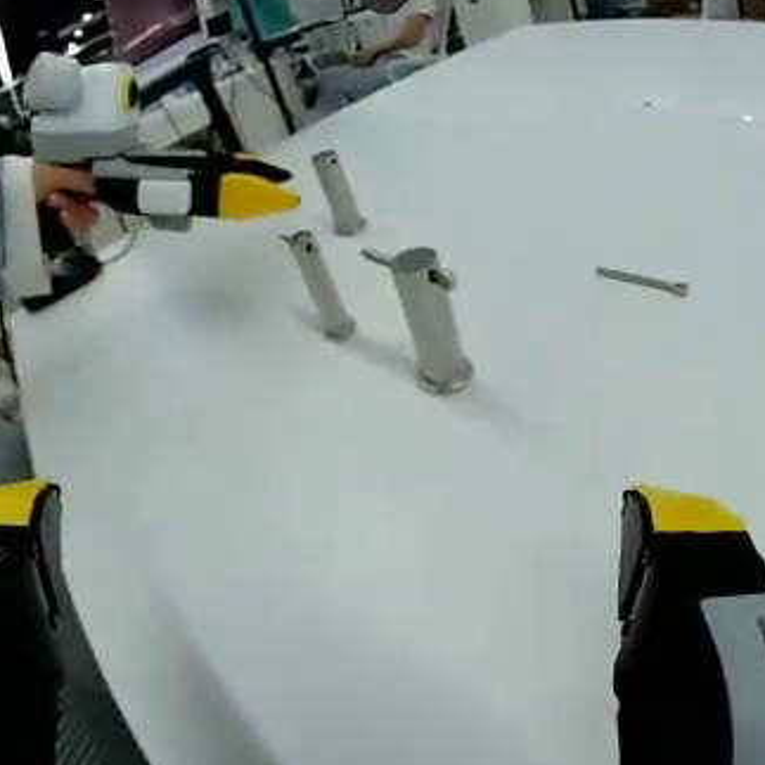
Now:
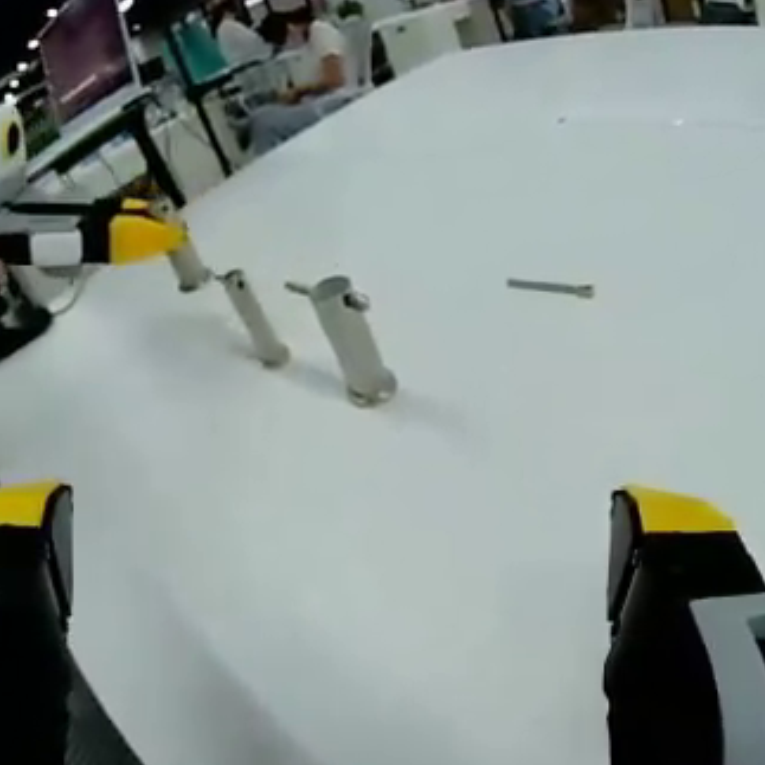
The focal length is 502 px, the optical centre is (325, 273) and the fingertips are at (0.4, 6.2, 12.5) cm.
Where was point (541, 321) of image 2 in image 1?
[631, 316]
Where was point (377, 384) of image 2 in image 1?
[452, 372]
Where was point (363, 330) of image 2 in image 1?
[445, 310]
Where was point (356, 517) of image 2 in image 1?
[419, 519]
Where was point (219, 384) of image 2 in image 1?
[277, 354]
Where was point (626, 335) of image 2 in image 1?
[708, 337]
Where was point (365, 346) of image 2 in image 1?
[445, 328]
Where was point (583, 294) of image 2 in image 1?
[677, 292]
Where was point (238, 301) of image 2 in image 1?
[304, 266]
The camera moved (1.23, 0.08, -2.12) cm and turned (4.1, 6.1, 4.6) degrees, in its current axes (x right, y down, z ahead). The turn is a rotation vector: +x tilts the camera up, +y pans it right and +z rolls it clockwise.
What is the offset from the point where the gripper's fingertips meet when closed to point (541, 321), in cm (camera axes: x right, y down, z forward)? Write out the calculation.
In image 1: (631, 316)
Lens distortion: too large to triangulate
Depth ≈ 24.5 cm
Right of the camera ≈ 11.3 cm
Down from the camera ≈ 2.5 cm
Offset = (right, down, depth) - fingertips = (11.3, 2.5, 24.5) - (0.4, 6.2, 12.5) = (10.9, -3.7, 12.0) cm
Would closing now pinch that exact spot? no
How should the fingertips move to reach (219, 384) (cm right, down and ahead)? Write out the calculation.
In image 1: (277, 354)
Lens distortion: too large to triangulate
Depth ≈ 30.3 cm
Right of the camera ≈ -6.6 cm
Down from the camera ≈ 7.0 cm
Offset = (right, down, depth) - fingertips = (-6.6, 7.0, 30.3) - (0.4, 6.2, 12.5) = (-7.0, 0.8, 17.8) cm
Would closing now pinch that exact spot? no
